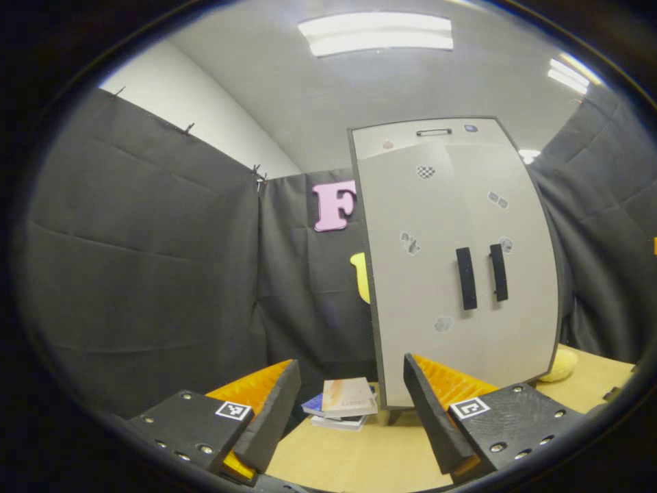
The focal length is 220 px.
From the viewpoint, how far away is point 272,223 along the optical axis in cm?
93.0

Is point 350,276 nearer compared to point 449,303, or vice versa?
point 449,303

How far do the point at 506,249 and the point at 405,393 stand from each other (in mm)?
400

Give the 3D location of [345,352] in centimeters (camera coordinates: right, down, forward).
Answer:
(6.2, 47.4, 77.1)

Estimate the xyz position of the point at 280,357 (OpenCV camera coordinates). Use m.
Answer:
(-0.222, 0.549, 0.837)

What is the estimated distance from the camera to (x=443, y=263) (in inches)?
14.73

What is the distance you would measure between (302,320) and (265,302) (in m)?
0.183

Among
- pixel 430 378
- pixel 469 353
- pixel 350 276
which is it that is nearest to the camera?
pixel 430 378

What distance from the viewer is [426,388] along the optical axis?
0.072 metres

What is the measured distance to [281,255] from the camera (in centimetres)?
90.2

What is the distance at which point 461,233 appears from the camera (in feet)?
1.210

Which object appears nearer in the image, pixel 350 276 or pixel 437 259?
pixel 437 259

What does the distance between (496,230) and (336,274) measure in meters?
0.601

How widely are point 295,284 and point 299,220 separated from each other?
0.985ft

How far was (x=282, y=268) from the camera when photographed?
2.929ft

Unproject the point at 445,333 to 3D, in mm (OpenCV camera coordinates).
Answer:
(220, 188, 344)

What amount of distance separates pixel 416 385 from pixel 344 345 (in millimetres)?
783

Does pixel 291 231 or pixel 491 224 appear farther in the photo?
pixel 291 231

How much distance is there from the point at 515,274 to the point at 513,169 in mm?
281

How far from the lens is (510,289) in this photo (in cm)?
30.2

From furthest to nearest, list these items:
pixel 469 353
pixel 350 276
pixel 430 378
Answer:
pixel 350 276
pixel 469 353
pixel 430 378

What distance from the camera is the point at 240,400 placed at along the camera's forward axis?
0.222 ft

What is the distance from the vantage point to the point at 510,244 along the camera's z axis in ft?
1.050
